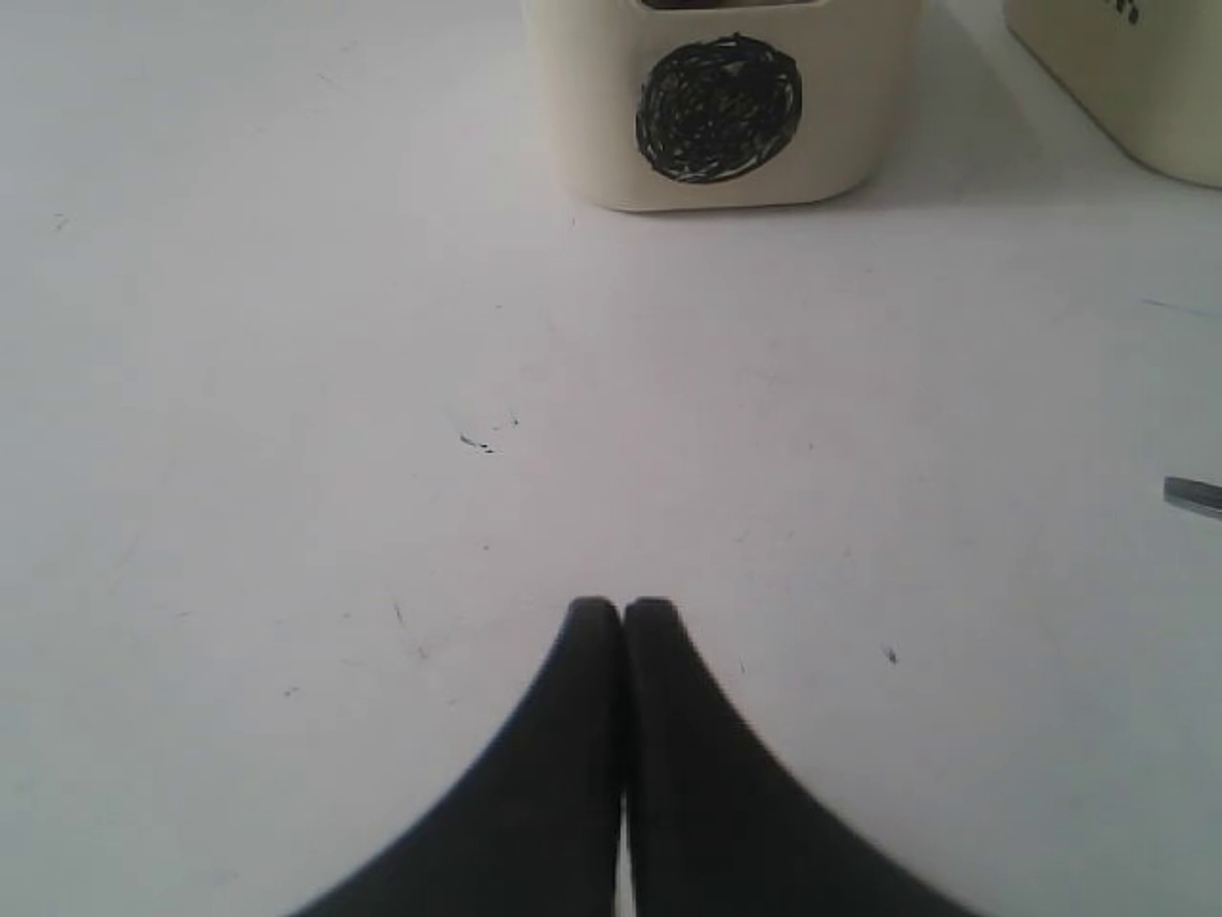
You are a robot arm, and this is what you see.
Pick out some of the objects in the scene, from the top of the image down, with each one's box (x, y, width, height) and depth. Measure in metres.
beige bin: [523, 0, 397, 210], 0.382 m
beige bin: [1006, 0, 216, 187], 0.407 m
dark gray pen: [1165, 478, 57, 42], 0.295 m

